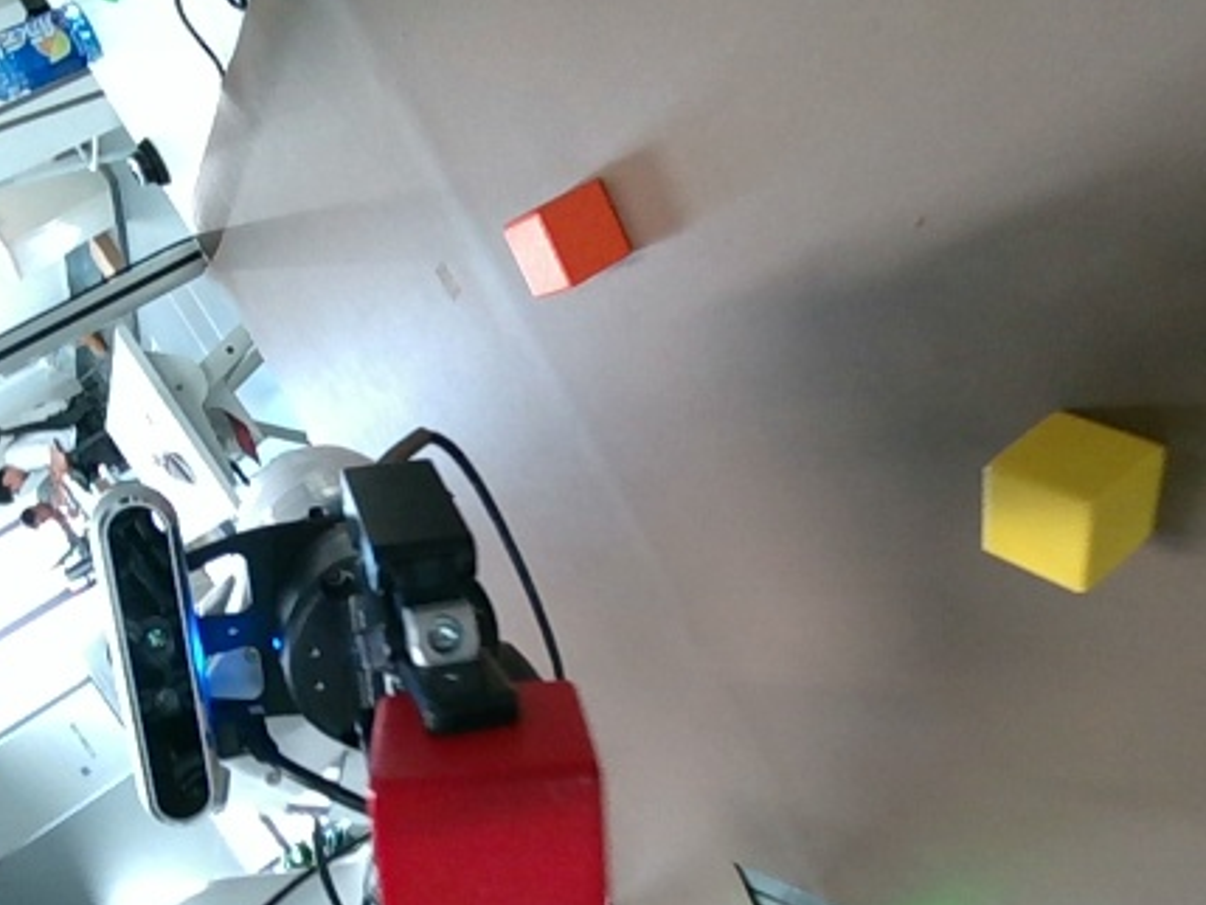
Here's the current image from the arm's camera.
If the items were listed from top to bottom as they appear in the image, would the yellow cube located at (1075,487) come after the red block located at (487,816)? no
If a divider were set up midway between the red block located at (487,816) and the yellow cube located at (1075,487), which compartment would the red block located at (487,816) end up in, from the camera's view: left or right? left
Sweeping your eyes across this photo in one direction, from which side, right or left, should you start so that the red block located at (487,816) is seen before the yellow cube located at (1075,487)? left
